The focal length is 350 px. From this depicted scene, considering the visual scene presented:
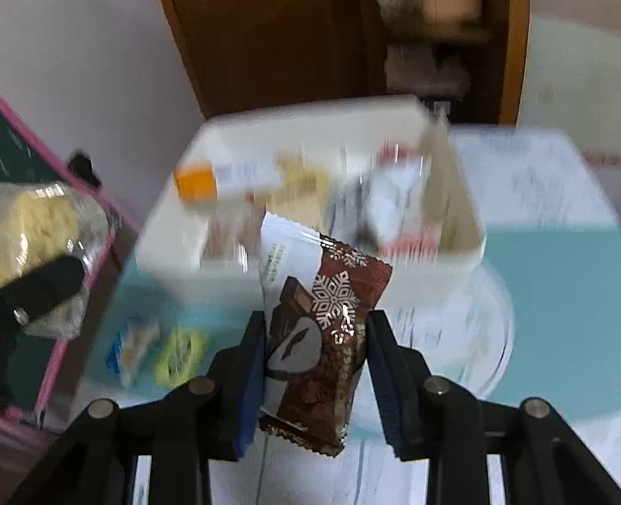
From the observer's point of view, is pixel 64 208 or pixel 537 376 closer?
pixel 64 208

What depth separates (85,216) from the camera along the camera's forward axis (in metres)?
0.116

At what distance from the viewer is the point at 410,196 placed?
0.965 ft

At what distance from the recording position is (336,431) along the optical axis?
9.9cm

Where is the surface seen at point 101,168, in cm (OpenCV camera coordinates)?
(-71.9, -27.6, 99.1)

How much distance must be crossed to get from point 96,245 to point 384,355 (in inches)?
4.67

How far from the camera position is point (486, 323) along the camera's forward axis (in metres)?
0.287

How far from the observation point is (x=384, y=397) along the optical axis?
0.087m

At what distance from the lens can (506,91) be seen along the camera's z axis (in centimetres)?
70.7

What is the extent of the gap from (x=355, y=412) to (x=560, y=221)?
12.73 inches

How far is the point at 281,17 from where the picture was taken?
3.924 feet

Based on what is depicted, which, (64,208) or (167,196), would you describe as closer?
(64,208)

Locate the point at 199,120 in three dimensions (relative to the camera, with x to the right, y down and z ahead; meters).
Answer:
(-0.573, -0.670, 1.597)

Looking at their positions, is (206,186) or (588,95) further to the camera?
(588,95)

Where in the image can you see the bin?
(457, 249)

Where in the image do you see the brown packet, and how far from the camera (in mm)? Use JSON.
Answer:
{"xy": [317, 338], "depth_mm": 106}

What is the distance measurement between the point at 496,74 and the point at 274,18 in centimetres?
97.0

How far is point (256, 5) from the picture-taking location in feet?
3.811

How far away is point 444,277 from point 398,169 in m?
0.111
